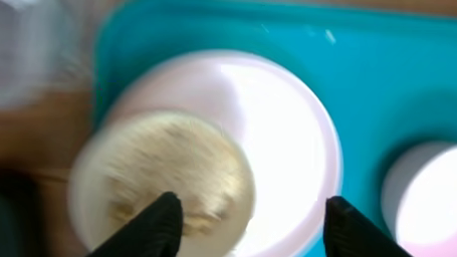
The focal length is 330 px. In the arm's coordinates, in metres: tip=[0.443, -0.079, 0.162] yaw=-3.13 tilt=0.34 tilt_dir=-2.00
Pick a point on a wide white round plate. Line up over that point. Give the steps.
Wide white round plate: at (278, 126)
Where the gripper would land: (221, 106)
Error right in the picture: about 0.045 m
Error up in the picture: about -0.017 m
Picture right, in the arm's axes = (cos(yaw), sin(yaw)) = (cos(-3.13), sin(-3.13)) = (-1.000, -0.012)
Picture up, in the arm's axes = (-sin(yaw), cos(yaw)) = (0.012, -1.000)
Move = error right * picture right + error up * picture up = 0.045 * (-1.000, -0.012) + (-0.017) * (0.012, -1.000) = (-0.045, 0.016) m
Target = tip + move = (0.443, -0.079) + (-0.045, 0.016) = (0.398, -0.063) m
Distance to move = sqrt((-0.045)^2 + 0.016^2) = 0.048 m
Lined up to begin with (within 0.02 m)? 0.048 >= 0.02, so no
